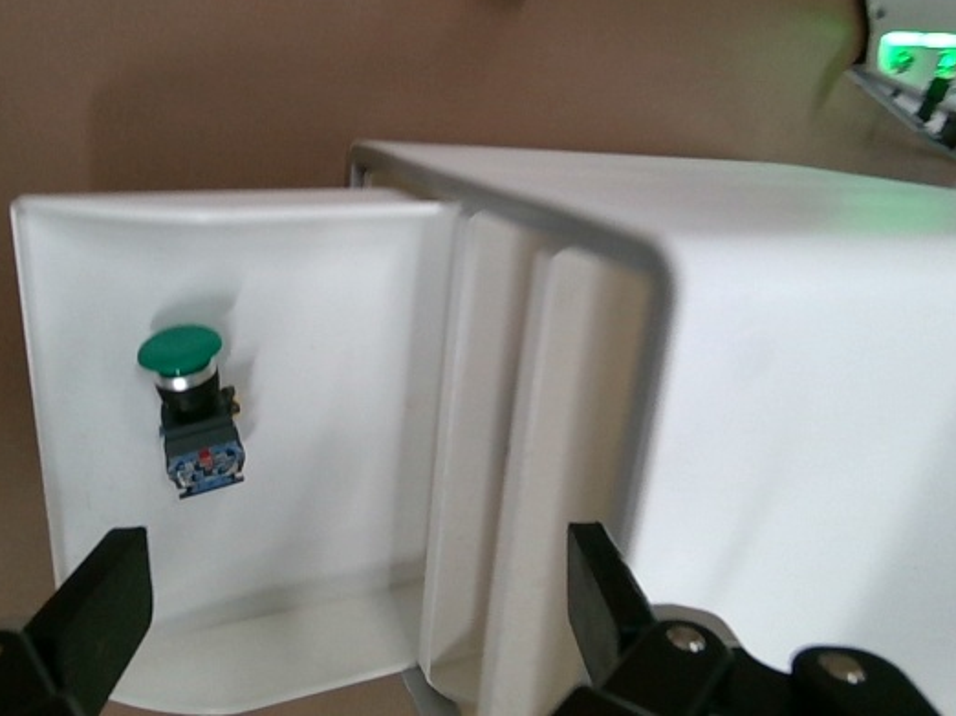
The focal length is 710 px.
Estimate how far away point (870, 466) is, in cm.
23.9
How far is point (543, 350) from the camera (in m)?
0.236
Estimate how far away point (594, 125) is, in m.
0.494
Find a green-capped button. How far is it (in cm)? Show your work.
Location: (178, 350)
Endpoints: (140, 350), (218, 350)
Size in pixels = 218 − 140 = 78 px
Actual size ≈ 3.5 cm
Distance = focal length × actual size ÷ size in pixels = 710 × 3.5 ÷ 78 = 31.9 cm
